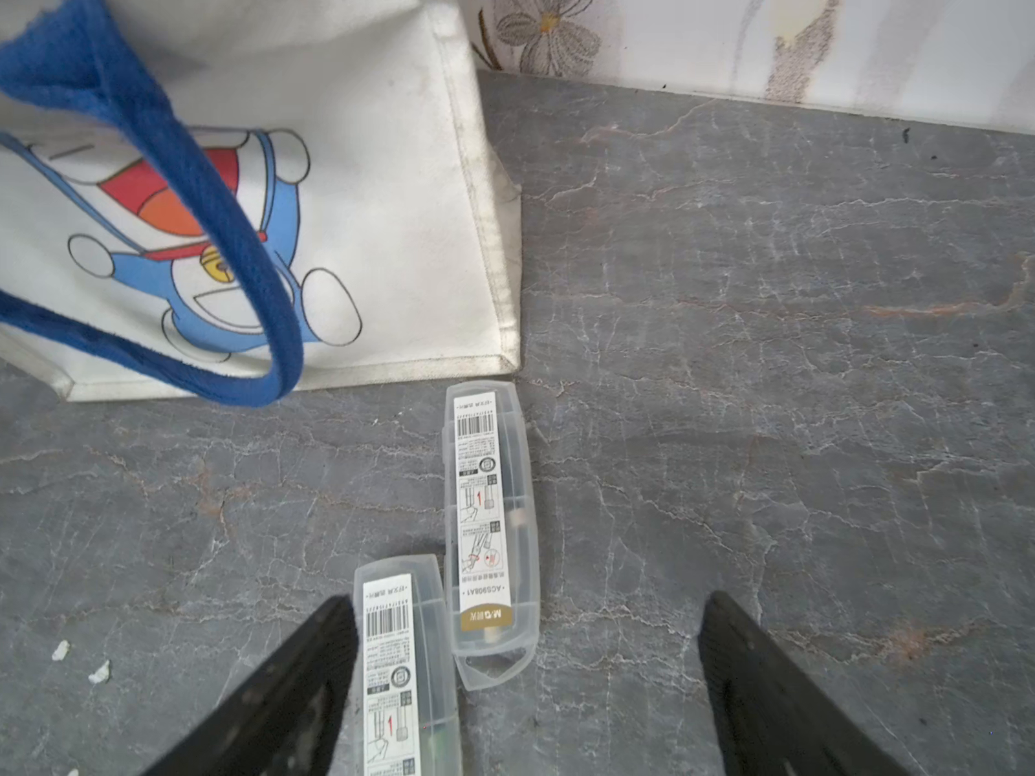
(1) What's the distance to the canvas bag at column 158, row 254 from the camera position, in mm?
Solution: Depth: 230 millimetres.
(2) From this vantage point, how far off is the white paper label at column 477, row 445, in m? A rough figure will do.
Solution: It's 0.24 metres away.
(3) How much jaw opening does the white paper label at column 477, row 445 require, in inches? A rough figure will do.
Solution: 1 inch, roughly.
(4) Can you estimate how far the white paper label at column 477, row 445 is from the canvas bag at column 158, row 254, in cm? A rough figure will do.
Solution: Estimated: 19 centimetres.
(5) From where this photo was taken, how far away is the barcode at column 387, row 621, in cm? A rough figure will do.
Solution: The depth is 21 centimetres.
